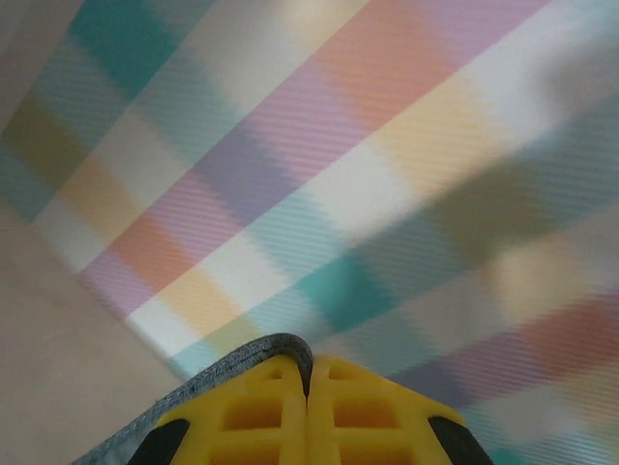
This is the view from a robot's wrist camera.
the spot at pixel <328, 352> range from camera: 0.486 m
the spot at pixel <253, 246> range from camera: 0.437 m
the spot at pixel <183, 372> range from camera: 0.565 m
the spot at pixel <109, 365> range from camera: 0.492 m
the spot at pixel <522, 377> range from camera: 0.436 m
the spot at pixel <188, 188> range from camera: 0.422 m
